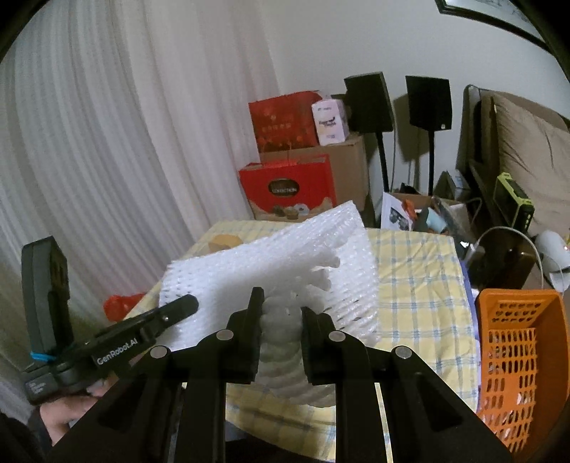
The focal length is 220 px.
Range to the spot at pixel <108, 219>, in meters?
Looks like 0.474 m.

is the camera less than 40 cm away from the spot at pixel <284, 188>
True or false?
false

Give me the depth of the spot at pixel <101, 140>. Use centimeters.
About 38.5 cm from the camera.

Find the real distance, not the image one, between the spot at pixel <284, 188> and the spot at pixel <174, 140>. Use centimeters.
approx 40.1 cm

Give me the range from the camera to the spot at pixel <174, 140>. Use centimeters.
Roughly 48.1 cm from the viewpoint.

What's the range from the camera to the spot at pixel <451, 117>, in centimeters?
It's about 57.2 cm away.

